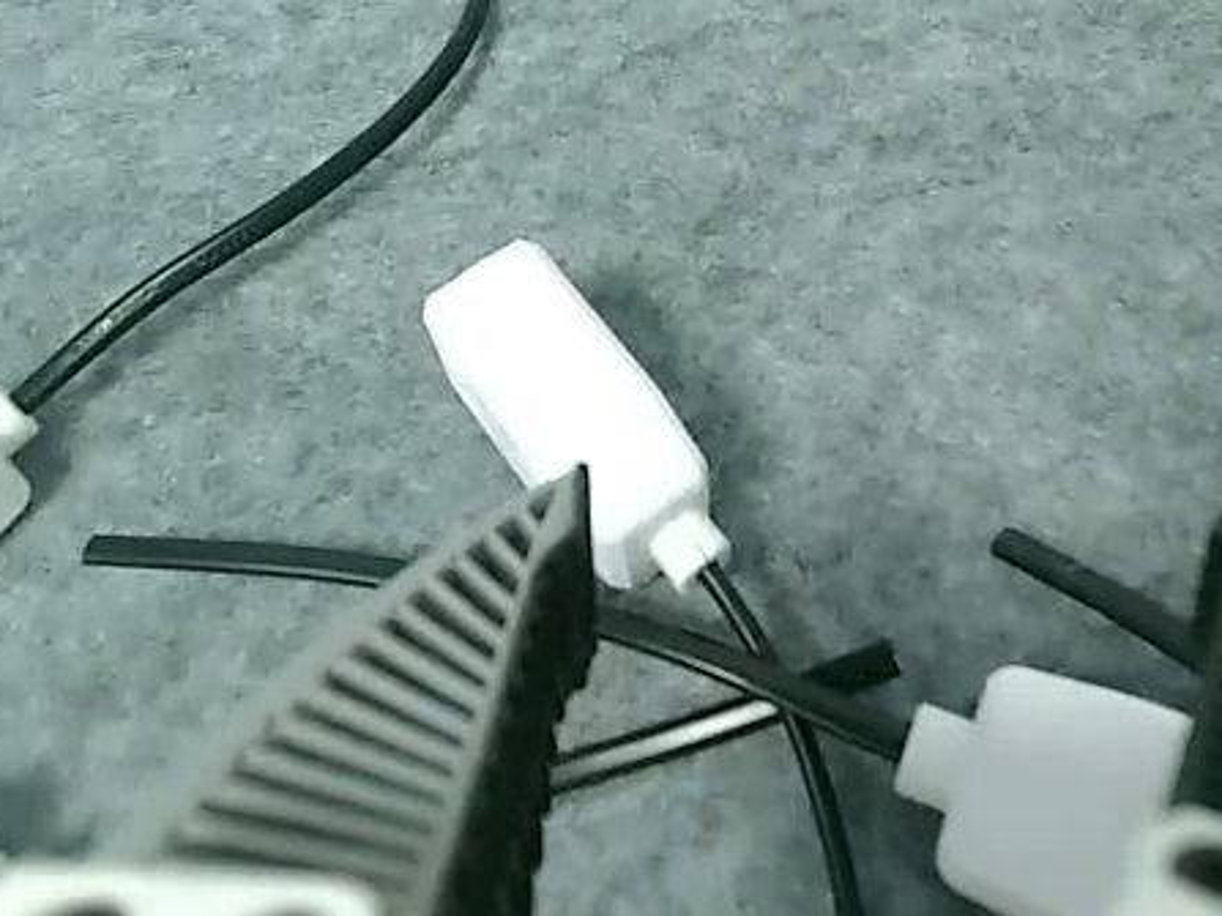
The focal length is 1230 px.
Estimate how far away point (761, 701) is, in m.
0.178
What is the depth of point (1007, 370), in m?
0.204
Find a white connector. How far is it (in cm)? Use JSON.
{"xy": [556, 392], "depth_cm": 18.2}
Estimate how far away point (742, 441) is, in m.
0.205
